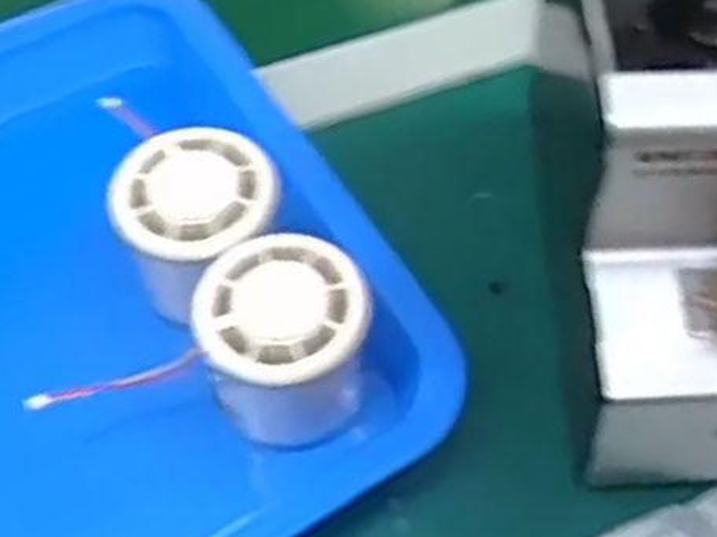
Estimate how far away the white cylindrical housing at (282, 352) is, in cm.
42.8
